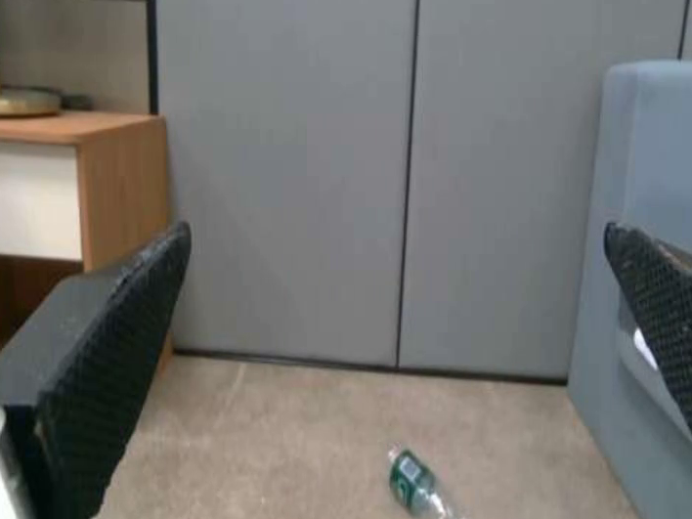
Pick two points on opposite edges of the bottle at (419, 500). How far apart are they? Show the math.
True size ≈ 6.1 cm
Opposite edges: (407, 510), (439, 485)
Apparent size = √((439 − 407)² + (510 − 485)²) = 41 px
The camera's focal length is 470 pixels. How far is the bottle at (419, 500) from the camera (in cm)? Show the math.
Distance from the camera = focal length × true size / apparent size = 470 × 6.1 / 41 = 69.9 cm
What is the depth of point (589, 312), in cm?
96.0
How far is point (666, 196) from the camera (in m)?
0.856
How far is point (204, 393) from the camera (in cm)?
97.0
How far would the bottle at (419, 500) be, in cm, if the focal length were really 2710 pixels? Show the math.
Distance from the camera = focal length × true size / apparent size = 2710 × 6.1 / 41 = 403.2 cm
